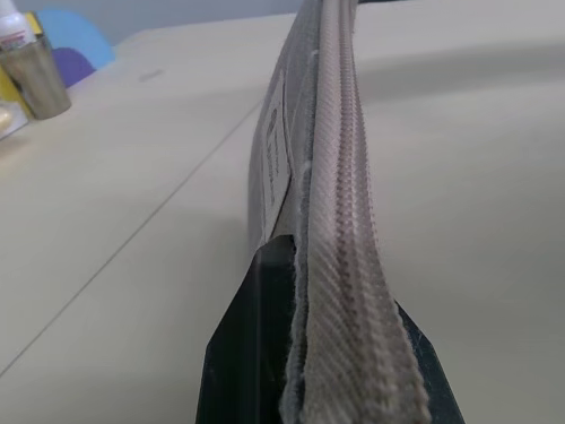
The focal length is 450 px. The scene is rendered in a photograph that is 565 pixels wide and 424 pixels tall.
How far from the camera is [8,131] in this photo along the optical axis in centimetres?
47.5

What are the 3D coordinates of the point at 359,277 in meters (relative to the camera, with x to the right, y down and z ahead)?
(0.010, 0.009, 0.060)

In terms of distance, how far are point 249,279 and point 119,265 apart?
0.204 metres

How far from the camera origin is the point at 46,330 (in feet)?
0.728

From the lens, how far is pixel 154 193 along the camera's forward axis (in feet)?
1.028

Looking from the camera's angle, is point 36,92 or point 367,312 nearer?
point 367,312

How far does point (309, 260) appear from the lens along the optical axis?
0.210 feet

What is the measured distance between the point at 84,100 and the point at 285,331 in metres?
0.537

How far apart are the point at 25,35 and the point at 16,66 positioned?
1.33 inches

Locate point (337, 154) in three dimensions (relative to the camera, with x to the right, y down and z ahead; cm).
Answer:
(0.9, -0.9, 7.4)

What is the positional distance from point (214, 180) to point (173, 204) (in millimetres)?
34

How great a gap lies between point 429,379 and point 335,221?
0.025 meters

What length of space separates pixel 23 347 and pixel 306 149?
0.677ft

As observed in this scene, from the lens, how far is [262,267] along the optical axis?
0.072 m

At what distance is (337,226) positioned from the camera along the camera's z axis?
65 mm

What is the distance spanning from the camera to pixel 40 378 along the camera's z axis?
0.198 m

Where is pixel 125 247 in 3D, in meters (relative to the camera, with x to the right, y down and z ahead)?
(-0.095, 0.021, 0.269)

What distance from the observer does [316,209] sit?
68 mm

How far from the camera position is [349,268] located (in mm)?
61
